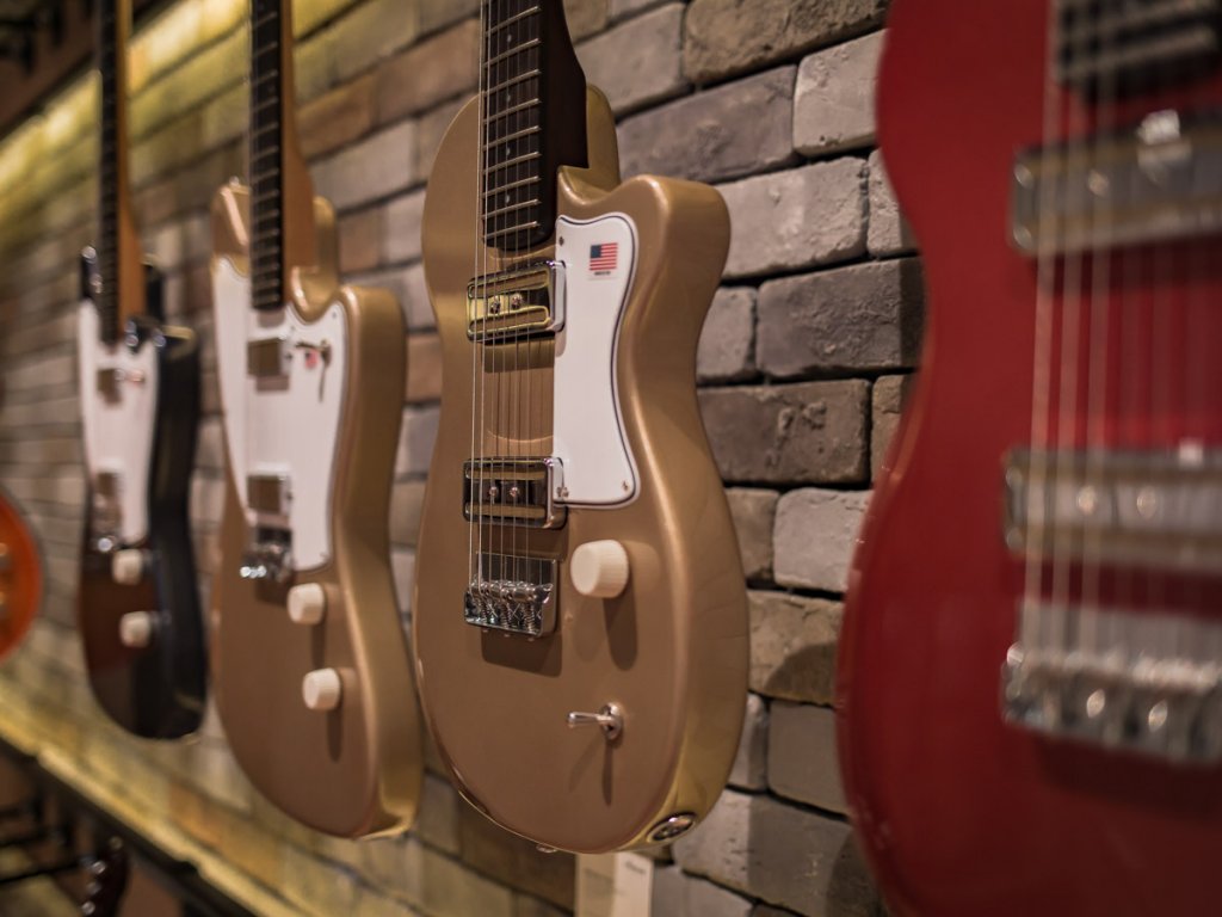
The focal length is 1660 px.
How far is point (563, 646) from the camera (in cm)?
85.4
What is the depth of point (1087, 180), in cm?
65.0
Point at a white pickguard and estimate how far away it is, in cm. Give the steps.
Location: (282, 410)
Edge pixels: (227, 260), (315, 566)
Apparent size = √((315 − 227)² + (566 − 260)²) = 318 px
Physical size ≈ 21.4 cm
Distance from the camera = focal length × physical size / apparent size = 1660 × 21.4 / 318 = 111.7 cm
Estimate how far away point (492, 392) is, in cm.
92.0
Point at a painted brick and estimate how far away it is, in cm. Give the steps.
Location: (790, 431)
Edge pixels: (705, 426), (868, 434)
Apparent size = √((868 − 705)² + (434 − 426)²) = 163 px
Physical size ≈ 9.2 cm
Distance from the camera = focal length × physical size / apparent size = 1660 × 9.2 / 163 = 93.7 cm
